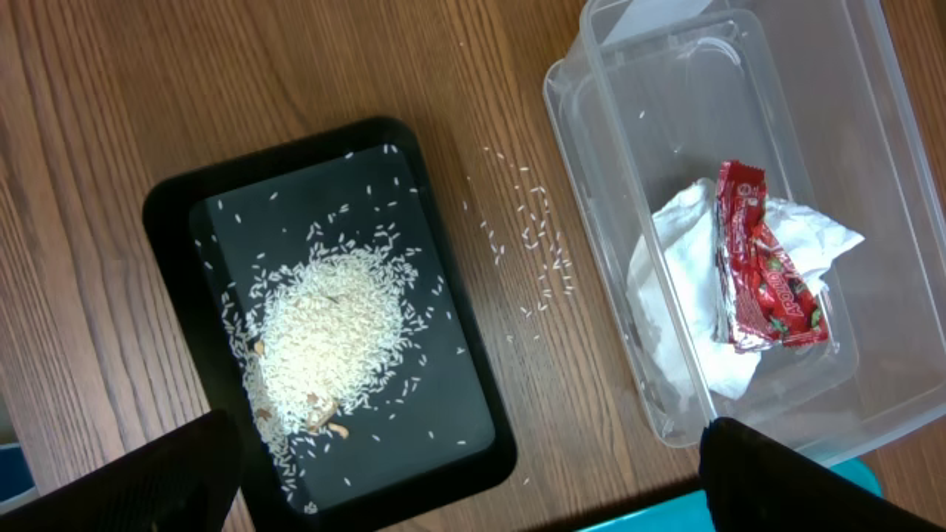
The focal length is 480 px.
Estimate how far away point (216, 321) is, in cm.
34.8
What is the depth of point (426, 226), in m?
0.365
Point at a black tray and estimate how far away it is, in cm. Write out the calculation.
Position in the image: (411, 472)
Endpoints: (200, 377), (465, 291)
Apparent span = sqrt((465 - 200)^2 + (377 - 291)^2) = 279 px
Actual span ≈ 19.3 cm
Distance from the camera = focal length * actual span / apparent span = 480 * 19.3 / 279 = 33.2 cm
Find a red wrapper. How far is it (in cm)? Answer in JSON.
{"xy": [770, 312], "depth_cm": 33.2}
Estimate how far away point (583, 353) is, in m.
0.384
